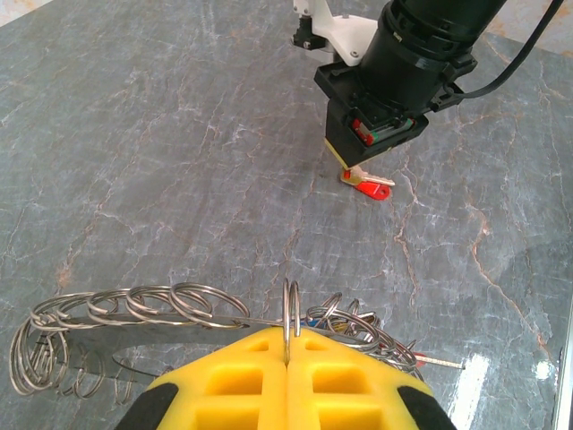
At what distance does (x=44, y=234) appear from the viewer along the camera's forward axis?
297mm

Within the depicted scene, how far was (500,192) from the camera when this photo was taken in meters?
0.34

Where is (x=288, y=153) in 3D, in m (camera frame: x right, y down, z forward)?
(0.007, -0.063, 0.356)

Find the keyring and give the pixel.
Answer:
[126, 309]

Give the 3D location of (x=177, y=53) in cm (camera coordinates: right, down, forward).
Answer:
(-13.1, -20.4, 43.9)

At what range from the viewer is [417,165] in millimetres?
354

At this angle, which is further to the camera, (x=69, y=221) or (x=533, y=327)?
(x=69, y=221)

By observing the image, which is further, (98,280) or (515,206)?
(515,206)

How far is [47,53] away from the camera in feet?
1.41

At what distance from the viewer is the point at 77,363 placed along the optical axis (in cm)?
24.7

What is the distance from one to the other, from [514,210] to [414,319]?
156 mm

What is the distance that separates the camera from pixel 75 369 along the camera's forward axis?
0.798ft

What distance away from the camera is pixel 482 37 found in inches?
19.11

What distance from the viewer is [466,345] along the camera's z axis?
260 mm

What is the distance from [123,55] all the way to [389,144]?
36.1 cm

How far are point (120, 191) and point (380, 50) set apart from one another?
24.9 centimetres

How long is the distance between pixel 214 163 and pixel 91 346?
187mm

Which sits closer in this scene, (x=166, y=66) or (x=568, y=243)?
(x=568, y=243)
